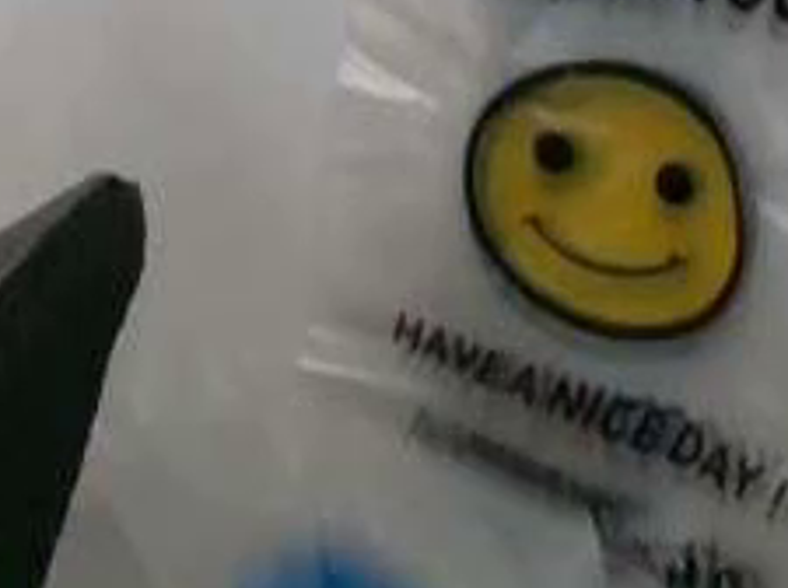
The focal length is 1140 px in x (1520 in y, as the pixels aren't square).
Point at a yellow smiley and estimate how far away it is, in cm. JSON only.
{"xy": [600, 173], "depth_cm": 49.4}
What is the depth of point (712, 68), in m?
0.464
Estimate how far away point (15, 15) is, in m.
0.750
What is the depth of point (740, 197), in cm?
45.5
